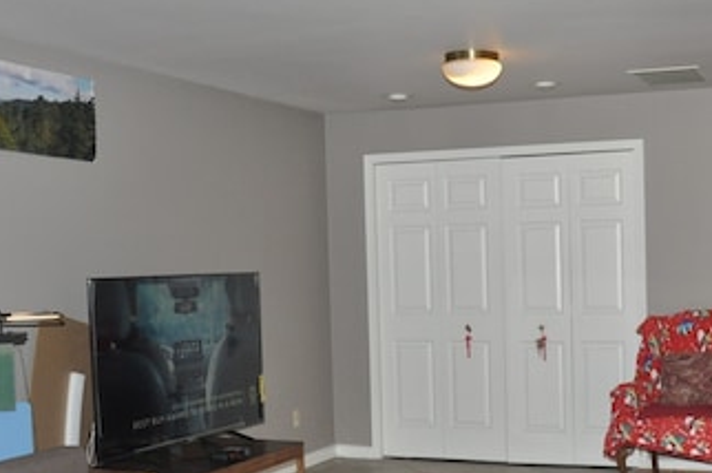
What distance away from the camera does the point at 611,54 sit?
5326 millimetres

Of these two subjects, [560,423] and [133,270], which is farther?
[560,423]

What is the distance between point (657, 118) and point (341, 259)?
89.5 inches

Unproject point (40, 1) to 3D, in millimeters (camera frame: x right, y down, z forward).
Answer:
(-1151, -859, 4197)

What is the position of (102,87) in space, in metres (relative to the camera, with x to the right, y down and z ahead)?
(-1.20, -0.71, 5.41)

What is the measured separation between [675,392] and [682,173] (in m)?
1.37

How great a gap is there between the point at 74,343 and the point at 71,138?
1027 millimetres

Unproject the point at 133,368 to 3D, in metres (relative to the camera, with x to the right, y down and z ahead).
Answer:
(-0.96, 0.57, 4.81)

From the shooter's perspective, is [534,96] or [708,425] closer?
[708,425]

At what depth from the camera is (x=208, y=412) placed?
17.4 ft

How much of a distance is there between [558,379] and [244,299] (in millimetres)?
2263

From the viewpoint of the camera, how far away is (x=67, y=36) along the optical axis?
481cm

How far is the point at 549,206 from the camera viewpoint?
6825 mm

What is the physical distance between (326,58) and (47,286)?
66.0 inches

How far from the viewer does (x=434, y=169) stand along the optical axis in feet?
23.5

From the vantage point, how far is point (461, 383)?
7.09 metres

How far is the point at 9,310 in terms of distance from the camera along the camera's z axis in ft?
15.7

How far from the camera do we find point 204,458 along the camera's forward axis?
5145mm

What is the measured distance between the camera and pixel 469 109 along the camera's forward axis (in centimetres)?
702

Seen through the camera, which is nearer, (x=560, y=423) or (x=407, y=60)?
(x=407, y=60)

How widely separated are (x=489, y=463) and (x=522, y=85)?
2.45 m
